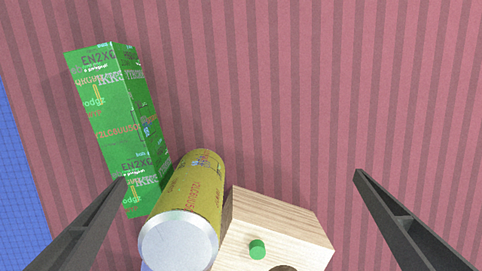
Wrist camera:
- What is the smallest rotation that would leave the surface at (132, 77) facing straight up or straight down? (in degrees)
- 90 deg
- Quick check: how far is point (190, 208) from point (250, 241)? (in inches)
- 4 inches
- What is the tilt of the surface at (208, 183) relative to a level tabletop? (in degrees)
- 90 deg
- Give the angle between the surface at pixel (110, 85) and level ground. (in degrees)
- 0 deg
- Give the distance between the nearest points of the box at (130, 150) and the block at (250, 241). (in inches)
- 2 inches
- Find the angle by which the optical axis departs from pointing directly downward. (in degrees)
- 15 deg
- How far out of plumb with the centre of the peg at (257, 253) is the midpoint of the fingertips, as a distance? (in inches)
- 5 inches
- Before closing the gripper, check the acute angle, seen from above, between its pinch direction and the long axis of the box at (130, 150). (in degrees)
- 79 deg
